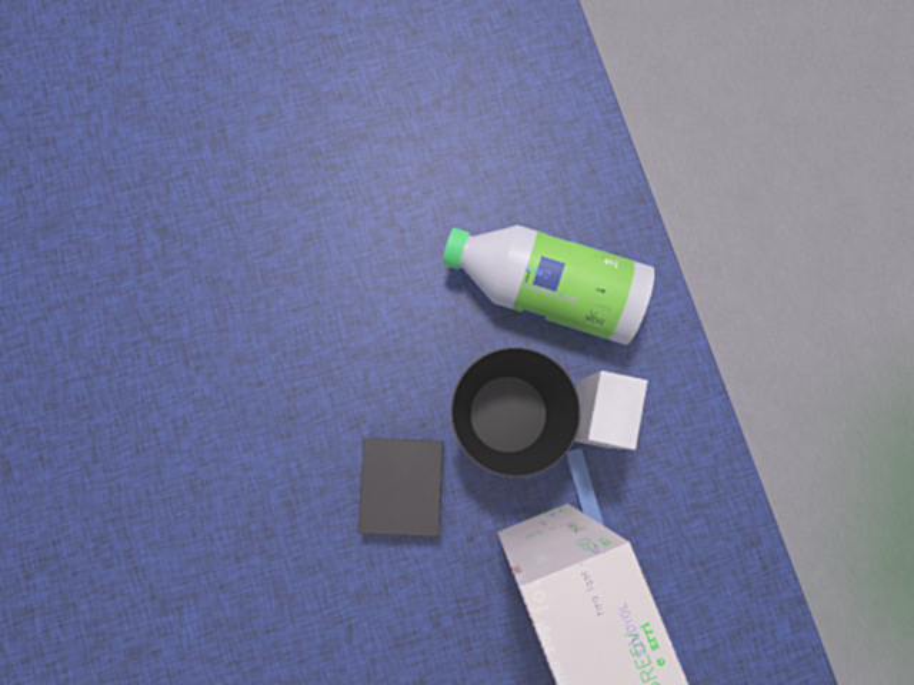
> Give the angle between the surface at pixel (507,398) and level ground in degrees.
0
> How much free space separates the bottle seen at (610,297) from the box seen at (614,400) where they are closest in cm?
3
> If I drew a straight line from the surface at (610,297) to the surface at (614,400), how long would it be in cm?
8
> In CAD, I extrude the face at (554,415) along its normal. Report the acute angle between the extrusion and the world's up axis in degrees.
78
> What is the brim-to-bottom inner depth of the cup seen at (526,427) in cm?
7
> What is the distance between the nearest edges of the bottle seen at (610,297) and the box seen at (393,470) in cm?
11
